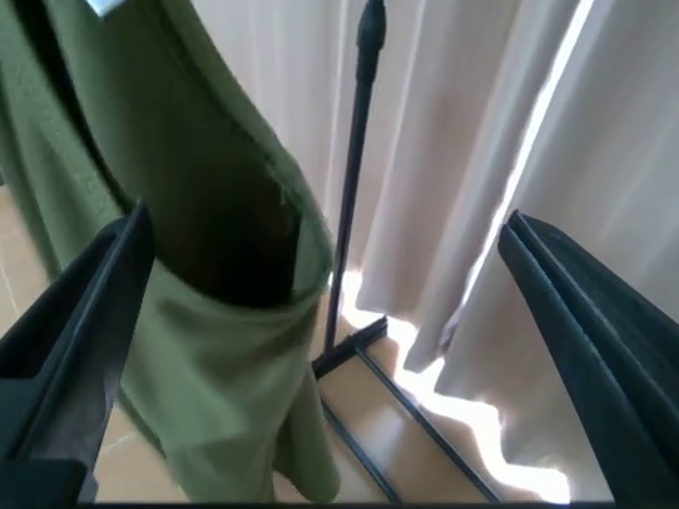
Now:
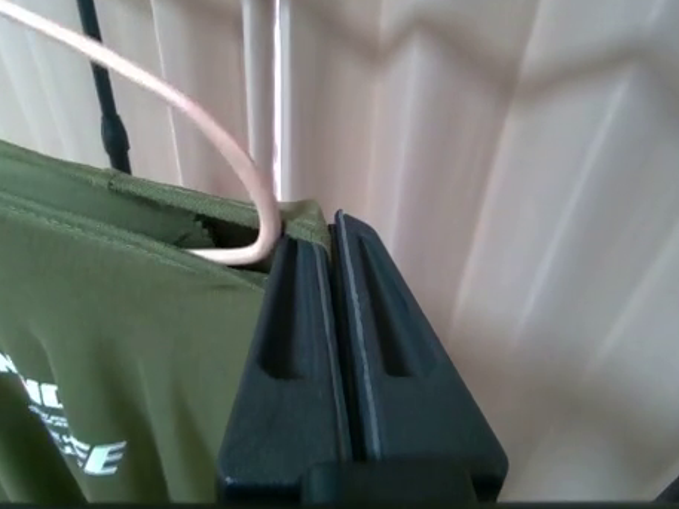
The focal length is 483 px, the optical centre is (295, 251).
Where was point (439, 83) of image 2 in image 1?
out of view
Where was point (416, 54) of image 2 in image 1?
out of view
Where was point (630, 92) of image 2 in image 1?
out of view
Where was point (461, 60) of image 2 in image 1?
out of view
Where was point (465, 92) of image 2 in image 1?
out of view
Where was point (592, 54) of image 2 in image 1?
out of view
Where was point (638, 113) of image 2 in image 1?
out of view
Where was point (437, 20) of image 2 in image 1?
out of view
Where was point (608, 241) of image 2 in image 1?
out of view
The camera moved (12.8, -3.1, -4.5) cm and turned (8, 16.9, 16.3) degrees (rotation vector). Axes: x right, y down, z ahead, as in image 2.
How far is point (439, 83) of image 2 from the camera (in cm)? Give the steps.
Same point in image 1: out of view, so can't triangulate
Estimated depth ≈ 52.6 cm
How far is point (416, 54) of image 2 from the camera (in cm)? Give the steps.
Same point in image 1: out of view, so can't triangulate
Estimated depth ≈ 51.9 cm
